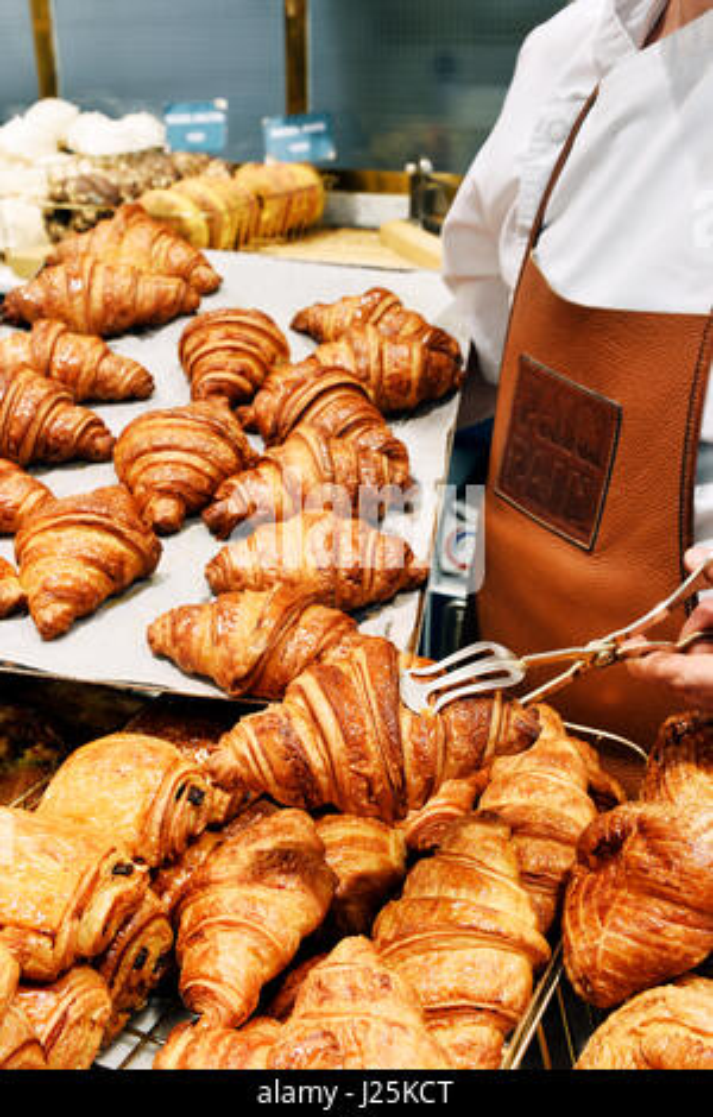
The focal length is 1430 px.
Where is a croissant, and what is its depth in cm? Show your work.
Pixel: (364, 740)
Edge pixels: (210, 754), (535, 726)
Span in pixels = sqrt((535 - 210)**2 + (754 - 726)**2) = 326 px
True span ~ 16.0 cm
Depth = focal length * true span / span in pixels = 1430 * 16.0 / 326 = 70.2 cm
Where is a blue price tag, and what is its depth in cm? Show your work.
Pixel: (300, 139)
Edge pixels: (264, 136), (333, 141)
Span in pixels = sqrt((333 - 264)**2 + (141 - 136)**2) = 69 px
True span ~ 7.4 cm
Depth = focal length * true span / span in pixels = 1430 * 7.4 / 69 = 153.4 cm
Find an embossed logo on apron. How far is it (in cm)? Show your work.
Pixel: (559, 452)
Edge pixels: (550, 369), (573, 543)
Span in pixels = sqrt((573 - 550)**2 + (543 - 369)**2) = 176 px
True span ~ 11.3 cm
Depth = focal length * true span / span in pixels = 1430 * 11.3 / 176 = 91.8 cm
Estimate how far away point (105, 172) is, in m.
1.40
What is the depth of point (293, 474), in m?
0.94
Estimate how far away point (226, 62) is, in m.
1.66
